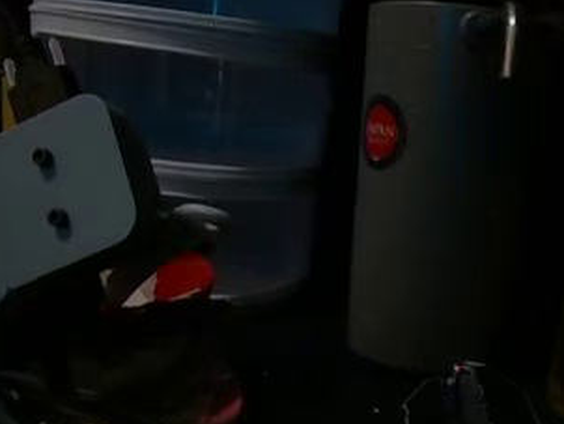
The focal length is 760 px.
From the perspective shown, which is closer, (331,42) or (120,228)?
(120,228)

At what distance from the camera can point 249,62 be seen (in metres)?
0.567

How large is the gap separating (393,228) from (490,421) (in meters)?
0.408

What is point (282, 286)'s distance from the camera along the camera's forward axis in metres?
0.604

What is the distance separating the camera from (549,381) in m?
0.469

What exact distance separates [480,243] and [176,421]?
22.1 centimetres

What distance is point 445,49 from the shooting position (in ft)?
1.482

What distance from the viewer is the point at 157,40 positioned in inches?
21.78

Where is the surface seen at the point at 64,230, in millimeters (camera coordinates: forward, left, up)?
(248, 67, -6)

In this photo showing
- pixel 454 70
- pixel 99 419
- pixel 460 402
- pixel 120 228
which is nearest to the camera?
pixel 460 402

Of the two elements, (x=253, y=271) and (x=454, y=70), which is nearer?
(x=454, y=70)

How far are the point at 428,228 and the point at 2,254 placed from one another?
0.921 feet

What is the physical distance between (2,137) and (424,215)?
0.279 metres

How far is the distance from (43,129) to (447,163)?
0.274 metres

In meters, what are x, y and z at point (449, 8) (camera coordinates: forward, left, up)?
(0.449, -0.101, 0.122)

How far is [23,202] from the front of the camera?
10.10 inches

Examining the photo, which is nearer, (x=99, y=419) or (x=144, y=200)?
(x=144, y=200)

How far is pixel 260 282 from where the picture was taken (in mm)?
599

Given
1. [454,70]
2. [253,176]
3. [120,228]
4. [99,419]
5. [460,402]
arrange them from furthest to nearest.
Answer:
[253,176], [454,70], [99,419], [120,228], [460,402]

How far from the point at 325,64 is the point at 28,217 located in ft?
1.258

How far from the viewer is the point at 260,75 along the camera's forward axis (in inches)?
22.94

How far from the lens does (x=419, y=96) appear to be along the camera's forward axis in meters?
0.463

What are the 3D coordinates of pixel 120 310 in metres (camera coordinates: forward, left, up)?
(0.362, 0.075, -0.047)
